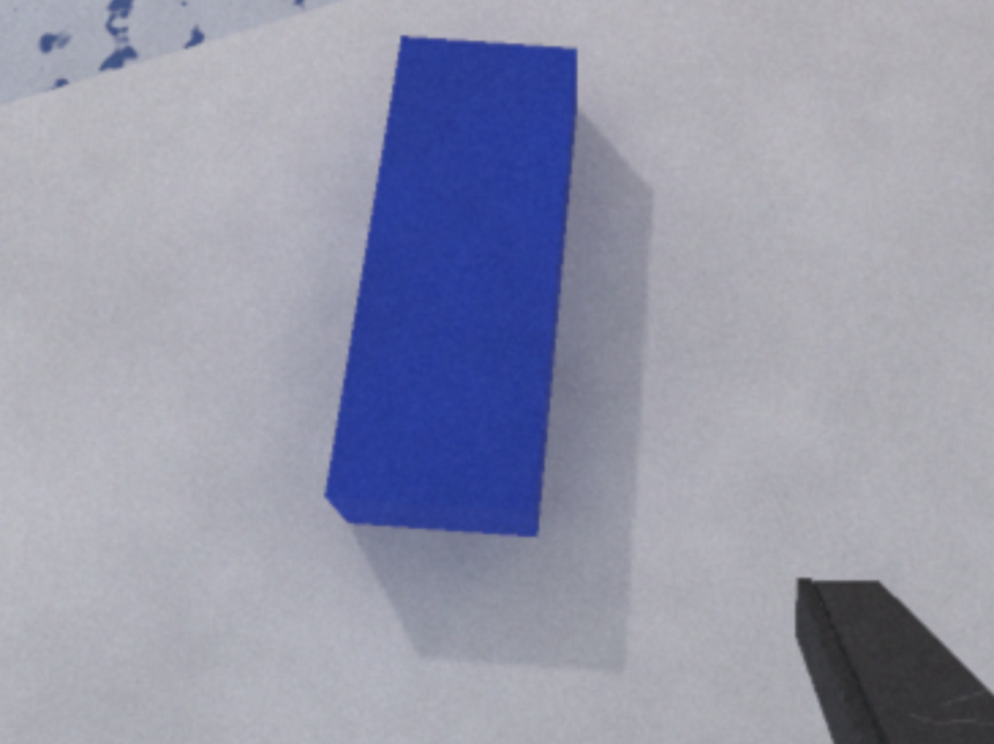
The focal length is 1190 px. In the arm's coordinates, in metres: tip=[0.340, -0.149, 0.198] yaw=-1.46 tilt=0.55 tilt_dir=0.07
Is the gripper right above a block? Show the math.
Block: at (458, 292)
Where the gripper would land: (466, 696)
Error right in the picture ~ -0.003 m
Error up in the picture ~ 0.077 m
Picture right, in the arm's axes = (cos(yaw), sin(yaw)) = (cos(-1.46), sin(-1.46)) = (0.111, -0.994)
Picture up, in the arm's axes = (-sin(yaw), cos(yaw)) = (0.994, 0.111)
Move = error right * picture right + error up * picture up = -0.003 * (0.111, -0.994) + 0.077 * (0.994, 0.111) = (0.076, 0.012) m
Target = tip + move = (0.340, -0.149) + (0.076, 0.012) = (0.416, -0.137) m
Distance to move = sqrt(0.076**2 + 0.012**2) = 0.077 m
Lined up (within 0.02 m)? 0.077 >= 0.02, so no
